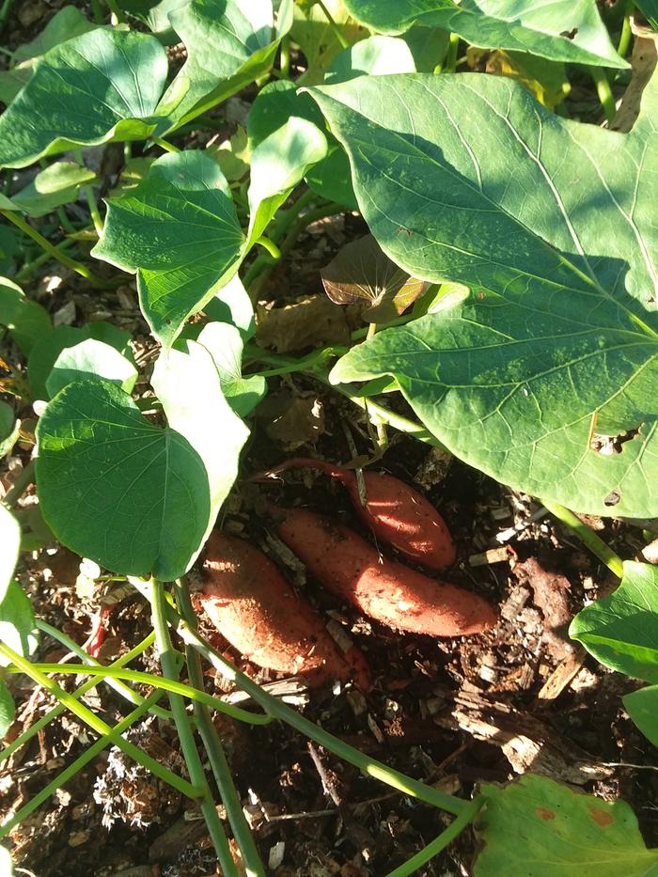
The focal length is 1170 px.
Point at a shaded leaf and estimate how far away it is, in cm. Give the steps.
Pixel: (175, 238)
Endpoints: (162, 341), (186, 151)
Size in pixels = √((186 − 162)² + (341 − 151)²) = 192 px
True size ≈ 9.2 cm
Depth = focal length × true size ÷ size in pixels = 1170 × 9.2 ÷ 192 = 56.1 cm
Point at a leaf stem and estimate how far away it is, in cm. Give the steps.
Pixel: (185, 728)
Endpoints: (151, 578), (227, 874)
Size in pixels = √((227 − 151)² + (874 − 578)²) = 306 px
True size ≈ 14.8 cm
Depth = focal length × true size ÷ size in pixels = 1170 × 14.8 ÷ 306 = 56.6 cm
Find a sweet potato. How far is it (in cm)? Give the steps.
Pixel: (380, 580)
Endpoints: (271, 512), (487, 629)
Size in pixels = √((487 − 271)² + (629 − 512)²) = 246 px
True size ≈ 13.4 cm
Depth = focal length × true size ÷ size in pixels = 1170 × 13.4 ÷ 246 = 63.7 cm
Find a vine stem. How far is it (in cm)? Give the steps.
Pixel: (316, 729)
Endpoints: (169, 617), (457, 814)
Size in pixels = √((457 − 169)² + (814 − 617)²) = 349 px
True size ≈ 16.6 cm
Depth = focal length × true size ÷ size in pixels = 1170 × 16.6 ÷ 349 = 55.7 cm
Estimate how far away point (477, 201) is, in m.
0.529
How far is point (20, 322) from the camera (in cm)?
67.7
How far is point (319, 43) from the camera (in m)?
0.684
